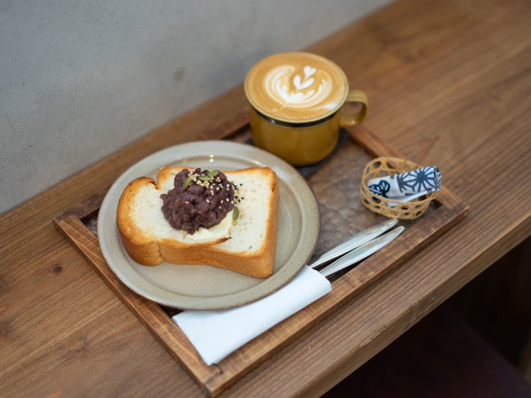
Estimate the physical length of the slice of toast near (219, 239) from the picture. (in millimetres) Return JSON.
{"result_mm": 128}
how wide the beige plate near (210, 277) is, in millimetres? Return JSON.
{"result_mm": 178}
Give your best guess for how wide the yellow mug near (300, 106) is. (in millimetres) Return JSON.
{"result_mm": 95}
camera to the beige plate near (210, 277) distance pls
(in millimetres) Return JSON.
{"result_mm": 752}
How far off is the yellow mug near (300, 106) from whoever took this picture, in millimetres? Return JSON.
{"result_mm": 801}
